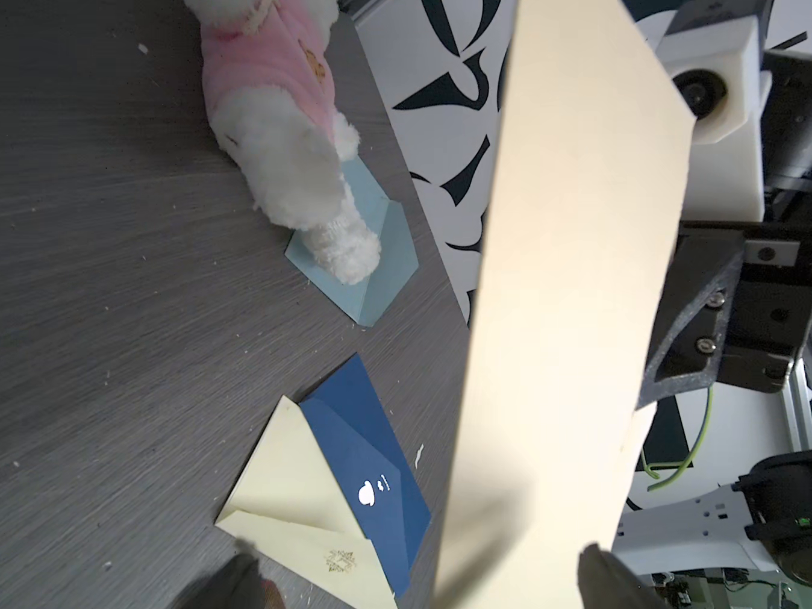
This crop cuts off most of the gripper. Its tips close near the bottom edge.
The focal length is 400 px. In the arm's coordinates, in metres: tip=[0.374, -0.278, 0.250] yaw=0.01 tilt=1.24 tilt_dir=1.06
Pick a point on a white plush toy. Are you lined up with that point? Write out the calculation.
White plush toy: at (282, 131)
Where the gripper would land if it went straight down: (56, 577)
Error right in the image ≈ 0.001 m
Error up in the image ≈ 0.240 m
Image right, in the arm's axes = (cos(yaw), sin(yaw)) = (cos(0.01), sin(0.01)) = (1.000, 0.010)
Image up, in the arm's axes = (-sin(yaw), cos(yaw)) = (-0.010, 1.000)
Move = error right × image right + error up × image up = 0.001 × (1.000, 0.010) + 0.240 × (-0.010, 1.000) = (-0.001, 0.240) m
Goal = tip + move = (0.374, -0.278) + (-0.001, 0.240) = (0.373, -0.038) m
Distance to move = √((-0.001)² + 0.240²) = 0.240 m
Lined up (within 0.02 m)? 0.240 ≥ 0.02, so no
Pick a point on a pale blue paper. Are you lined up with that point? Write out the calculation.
Pale blue paper: at (362, 299)
Where the gripper would land if it went straight down: (56, 577)
Error right in the image ≈ 0.204 m
Error up in the image ≈ 0.274 m
Image right, in the arm's axes = (cos(yaw), sin(yaw)) = (cos(0.01), sin(0.01)) = (1.000, 0.010)
Image up, in the arm's axes = (-sin(yaw), cos(yaw)) = (-0.010, 1.000)
Move = error right × image right + error up × image up = 0.204 × (1.000, 0.010) + 0.274 × (-0.010, 1.000) = (0.201, 0.276) m
Goal = tip + move = (0.374, -0.278) + (0.201, 0.276) = (0.575, -0.002) m
Distance to move = √(0.201² + 0.276²) = 0.341 m
Lined up (within 0.02 m)? 0.341 ≥ 0.02, so no
